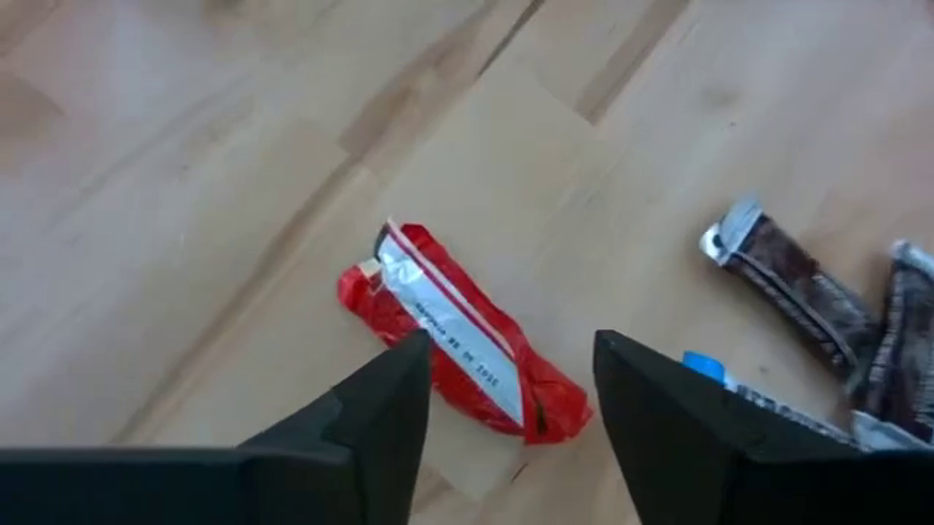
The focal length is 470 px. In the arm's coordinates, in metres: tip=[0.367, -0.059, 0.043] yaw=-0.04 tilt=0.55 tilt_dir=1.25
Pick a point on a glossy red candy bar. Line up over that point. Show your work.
Glossy red candy bar: at (460, 334)
Where the gripper would land: (492, 349)
Gap right in the image ~ -0.009 m
Gap up in the image ~ 0.004 m
Image right, in the arm's axes = (cos(yaw), sin(yaw)) = (cos(-0.04), sin(-0.04)) = (0.999, -0.040)
Image up, in the arm's axes = (-sin(yaw), cos(yaw)) = (0.040, 0.999)
Move = gap right * image right + gap up * image up = -0.009 * (0.999, -0.040) + 0.004 * (0.040, 0.999) = (-0.009, 0.004) m
New position = tip + move = (0.367, -0.059) + (-0.009, 0.004) = (0.358, -0.055) m
Length of the move = sqrt((-0.009)**2 + 0.004**2) = 0.010 m
Lined up to begin with (within 0.02 m)? 0.010 < 0.02, so yes
